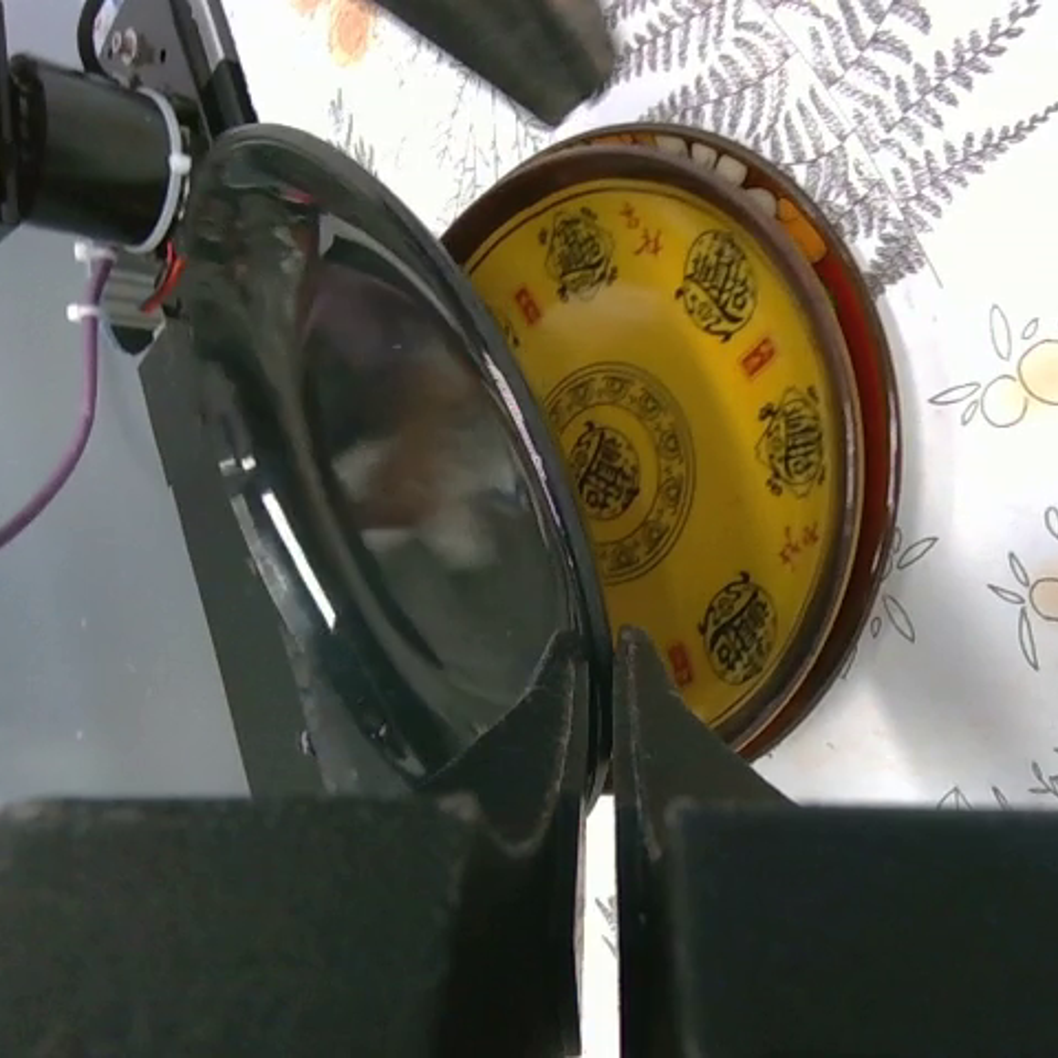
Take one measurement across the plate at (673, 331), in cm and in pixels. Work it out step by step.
Real size: about 13.0 cm
Opposite edges: (585, 149), (812, 670)
Apparent size = sqrt((812 - 585)^2 + (670 - 149)^2) = 568 px
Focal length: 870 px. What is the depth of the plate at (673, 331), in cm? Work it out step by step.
Depth = focal length * real size / apparent size = 870 * 13.0 / 568 = 19.9 cm
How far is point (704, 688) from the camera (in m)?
0.20
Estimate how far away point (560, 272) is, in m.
0.22
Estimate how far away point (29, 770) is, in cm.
52.7
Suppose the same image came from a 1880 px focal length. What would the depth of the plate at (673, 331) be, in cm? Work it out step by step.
Depth = focal length * real size / apparent size = 1880 * 13.0 / 568 = 43.0 cm
